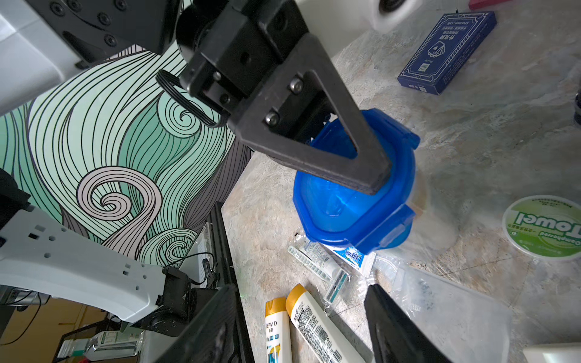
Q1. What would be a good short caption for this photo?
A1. Robot arm above a cluttered marbled table

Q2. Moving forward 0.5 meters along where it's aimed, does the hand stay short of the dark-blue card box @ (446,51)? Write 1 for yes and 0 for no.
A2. 0

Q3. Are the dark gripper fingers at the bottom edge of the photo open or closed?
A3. Open

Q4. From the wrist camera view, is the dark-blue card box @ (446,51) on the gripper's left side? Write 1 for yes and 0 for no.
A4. 0

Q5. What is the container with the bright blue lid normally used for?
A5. It is normally used for storing food or other small items.

